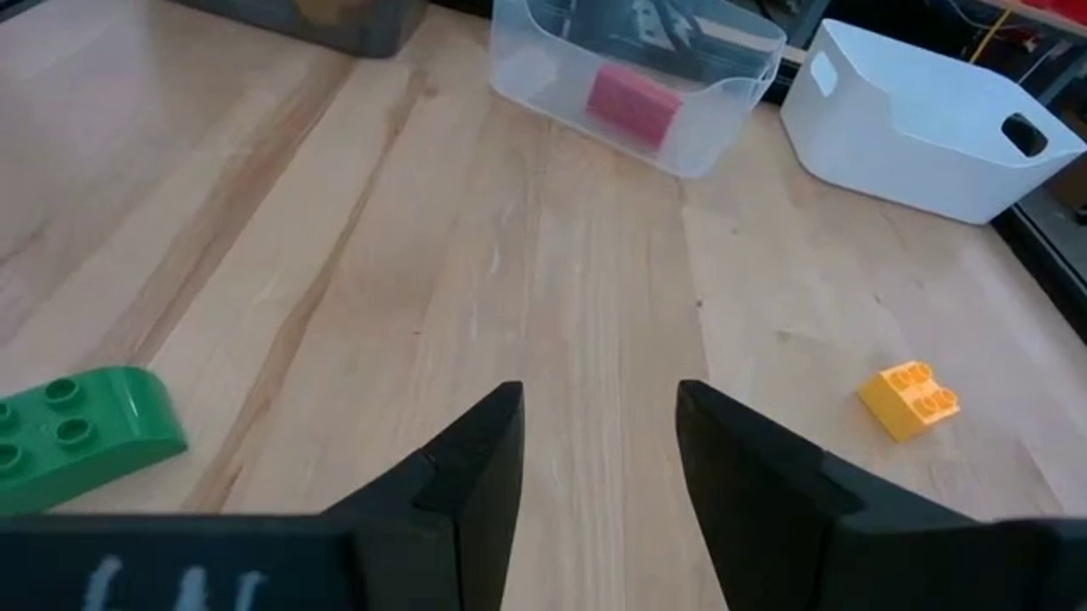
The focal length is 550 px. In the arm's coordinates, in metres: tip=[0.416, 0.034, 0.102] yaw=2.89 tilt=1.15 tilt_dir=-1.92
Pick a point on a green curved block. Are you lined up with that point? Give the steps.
Green curved block: at (89, 426)
Where the gripper would land, going straight down: (514, 574)
Error right in the picture ≈ -0.127 m
Error up in the picture ≈ 0.020 m
Picture right, in the arm's axes = (cos(yaw), sin(yaw)) = (cos(2.89), sin(2.89)) = (-0.969, 0.249)
Picture up, in the arm's axes = (-sin(yaw), cos(yaw)) = (-0.249, -0.969)
Move = error right × picture right + error up × picture up = -0.127 × (-0.969, 0.249) + 0.020 × (-0.249, -0.969) = (0.118, -0.051) m
Goal = tip + move = (0.416, 0.034) + (0.118, -0.051) = (0.534, -0.017) m
Length of the move = √(0.118² + (-0.051)²) = 0.129 m
Lined up (within 0.02 m)? 0.129 ≥ 0.02, so no
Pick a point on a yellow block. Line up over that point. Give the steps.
Yellow block: at (904, 396)
Where the gripper would land, going straight down: (514, 574)
Error right in the picture ≈ 0.179 m
Error up in the picture ≈ 0.088 m
Picture right, in the arm's axes = (cos(yaw), sin(yaw)) = (cos(2.89), sin(2.89)) = (-0.969, 0.249)
Picture up, in the arm's axes = (-sin(yaw), cos(yaw)) = (-0.249, -0.969)
Move = error right × picture right + error up × picture up = 0.179 × (-0.969, 0.249) + 0.088 × (-0.249, -0.969) = (-0.195, -0.041) m
Goal = tip + move = (0.416, 0.034) + (-0.195, -0.041) = (0.221, -0.007) m
Length of the move = √((-0.195)² + (-0.041)²) = 0.199 m
Lined up already (within 0.02 m)? 0.199 ≥ 0.02, so no
